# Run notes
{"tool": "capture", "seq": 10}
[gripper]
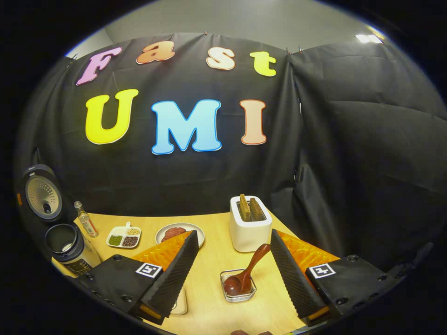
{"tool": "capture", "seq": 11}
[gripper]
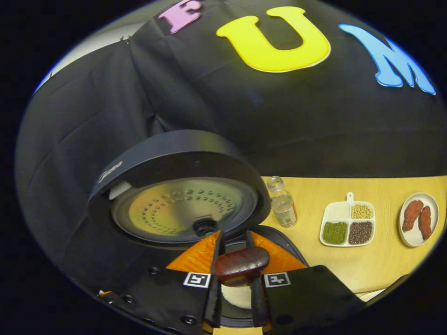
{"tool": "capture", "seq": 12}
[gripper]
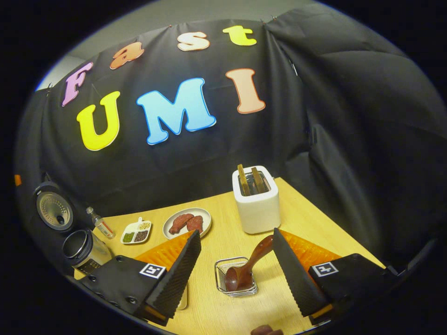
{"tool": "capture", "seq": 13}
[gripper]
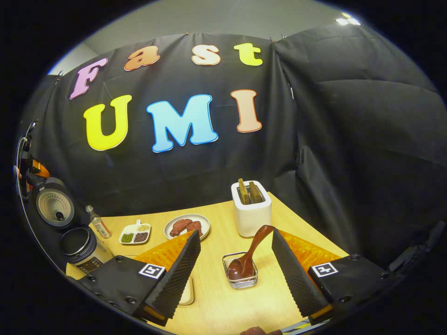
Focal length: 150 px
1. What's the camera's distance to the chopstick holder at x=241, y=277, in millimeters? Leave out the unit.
259
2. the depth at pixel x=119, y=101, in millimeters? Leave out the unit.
590
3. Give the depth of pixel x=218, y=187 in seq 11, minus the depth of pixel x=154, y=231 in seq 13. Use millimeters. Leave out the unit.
-409
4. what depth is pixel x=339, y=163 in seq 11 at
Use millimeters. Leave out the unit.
400
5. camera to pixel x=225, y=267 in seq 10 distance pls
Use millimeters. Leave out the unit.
390
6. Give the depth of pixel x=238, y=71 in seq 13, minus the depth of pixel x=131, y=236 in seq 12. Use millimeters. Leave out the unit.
297
